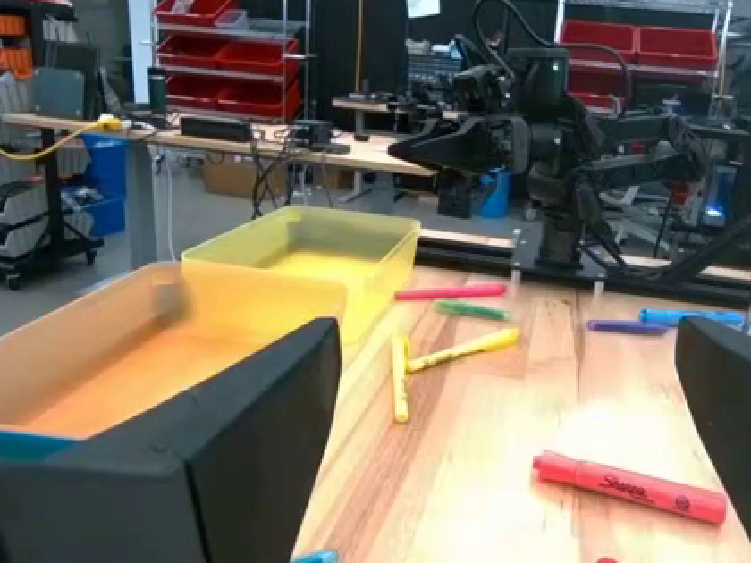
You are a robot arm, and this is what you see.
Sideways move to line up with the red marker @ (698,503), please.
0.137 m to the right.

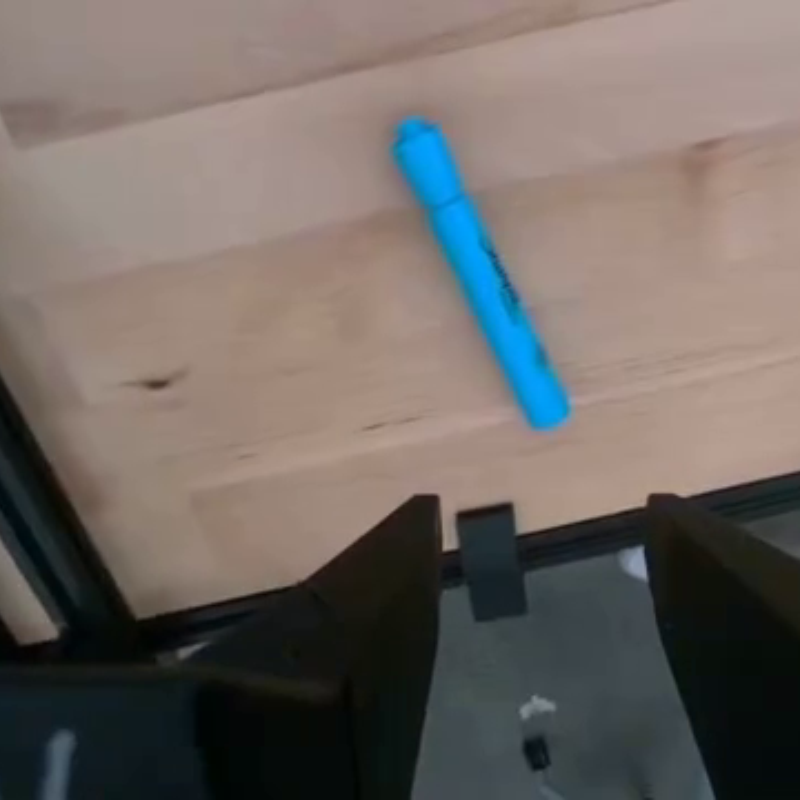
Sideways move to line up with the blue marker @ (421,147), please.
0.031 m to the left.

